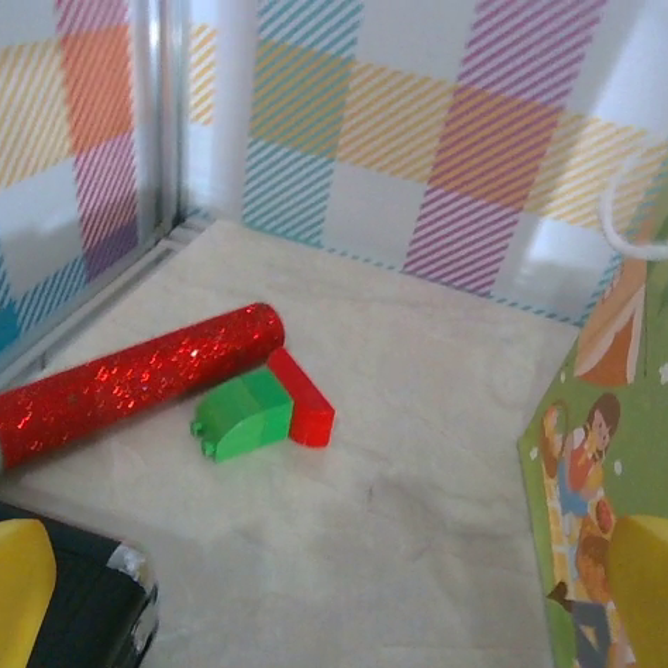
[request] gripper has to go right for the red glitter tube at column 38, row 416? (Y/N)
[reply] N
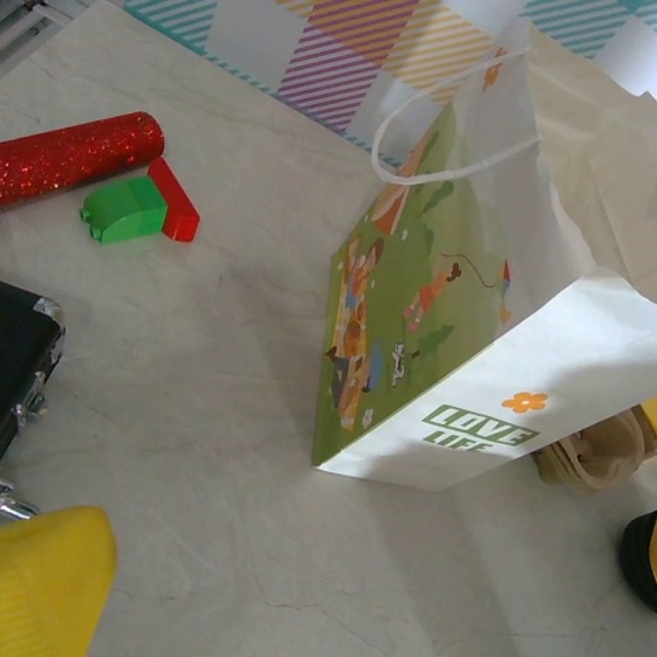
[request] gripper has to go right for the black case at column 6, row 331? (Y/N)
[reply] N
